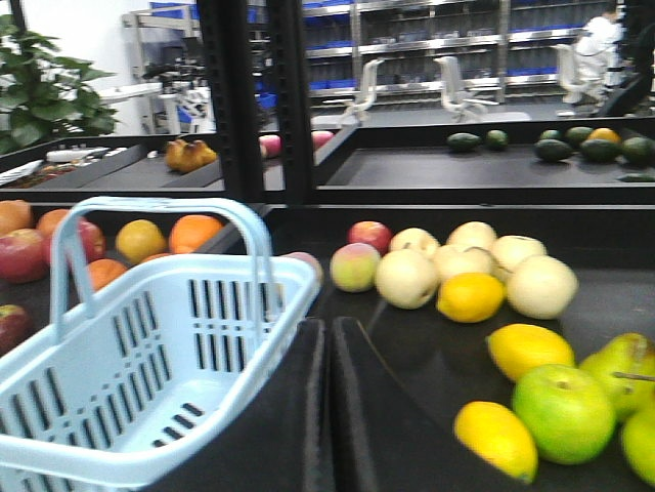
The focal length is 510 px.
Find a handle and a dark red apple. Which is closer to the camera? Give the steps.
Handle: pixel (67, 241), depth: about 41.9 cm
Dark red apple: pixel (24, 265), depth: about 86.1 cm
Compare the depths: 41.9 < 86.1
Answer: handle
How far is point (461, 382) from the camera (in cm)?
54.4
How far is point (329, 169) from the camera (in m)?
1.32
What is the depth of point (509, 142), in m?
1.57
